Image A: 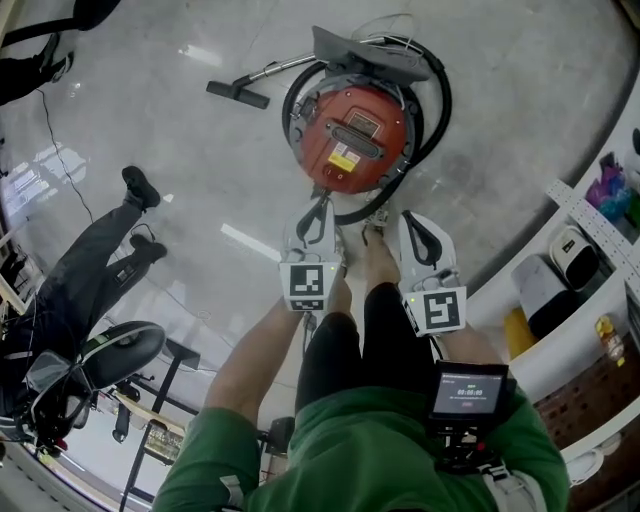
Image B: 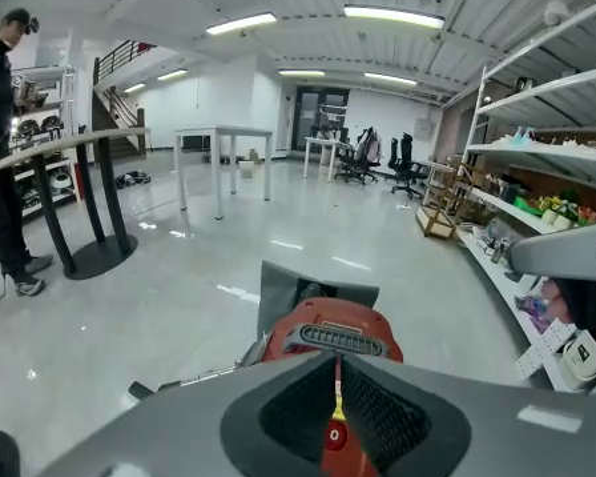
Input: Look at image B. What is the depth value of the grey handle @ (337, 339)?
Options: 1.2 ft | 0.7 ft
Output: 0.7 ft
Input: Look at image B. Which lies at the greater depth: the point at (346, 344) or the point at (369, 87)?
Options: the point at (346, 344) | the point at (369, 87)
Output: the point at (369, 87)
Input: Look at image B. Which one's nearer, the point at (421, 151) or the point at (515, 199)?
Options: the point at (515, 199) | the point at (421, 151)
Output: the point at (515, 199)
